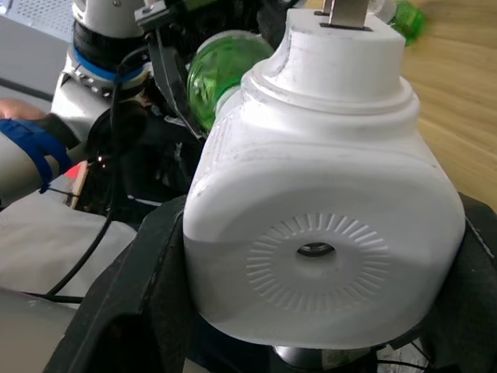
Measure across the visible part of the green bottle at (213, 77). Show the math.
True size ~ 4.4 cm
Opposite edges: (190, 106), (250, 33)
Apparent size = sqrt((250 - 190)**2 + (106 - 33)**2) = 94 px
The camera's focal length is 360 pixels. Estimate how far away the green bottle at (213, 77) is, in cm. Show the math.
Depth = focal length * true size / apparent size = 360 * 4.4 / 94 = 16.9 cm
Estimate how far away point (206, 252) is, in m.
0.071
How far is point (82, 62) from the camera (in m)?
0.286
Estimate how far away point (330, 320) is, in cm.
8.5
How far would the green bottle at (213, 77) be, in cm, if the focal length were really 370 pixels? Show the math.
Depth = focal length * true size / apparent size = 370 * 4.4 / 94 = 17.3 cm
